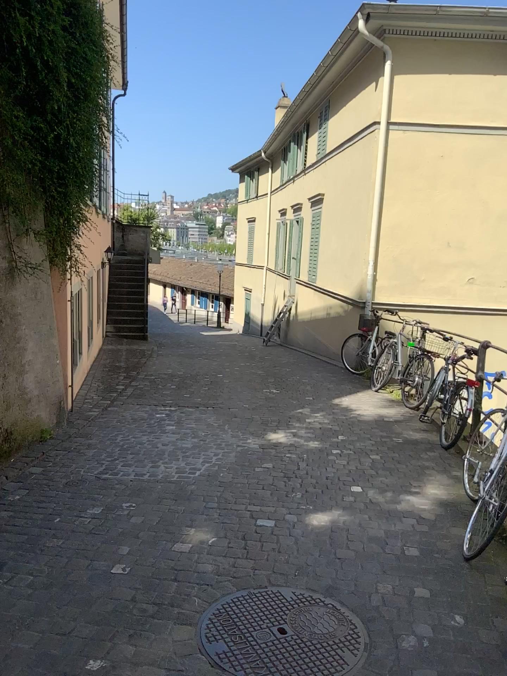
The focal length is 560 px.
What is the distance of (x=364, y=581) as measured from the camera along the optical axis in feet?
9.13

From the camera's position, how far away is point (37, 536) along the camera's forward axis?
316 centimetres

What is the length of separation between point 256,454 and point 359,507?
132 centimetres

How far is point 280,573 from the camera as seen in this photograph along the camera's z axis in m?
2.83

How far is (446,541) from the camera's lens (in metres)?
3.23

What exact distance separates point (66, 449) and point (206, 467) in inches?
49.3

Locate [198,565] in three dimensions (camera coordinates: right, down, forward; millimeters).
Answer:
(-289, 1173, 2879)

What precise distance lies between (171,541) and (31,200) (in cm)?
294

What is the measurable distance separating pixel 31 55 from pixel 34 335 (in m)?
2.24

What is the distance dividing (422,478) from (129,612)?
2592mm

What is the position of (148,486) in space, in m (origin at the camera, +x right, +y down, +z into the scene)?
(-0.75, 1.06, 3.98)

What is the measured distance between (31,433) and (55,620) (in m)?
2.64

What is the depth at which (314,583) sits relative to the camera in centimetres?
275

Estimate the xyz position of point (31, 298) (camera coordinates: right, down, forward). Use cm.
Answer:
(-193, -33, 486)

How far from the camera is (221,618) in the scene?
2.44 meters

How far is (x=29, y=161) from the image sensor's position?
4.54m

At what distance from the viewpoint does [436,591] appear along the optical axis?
8.84 ft

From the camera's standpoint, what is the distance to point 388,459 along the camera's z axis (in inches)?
187
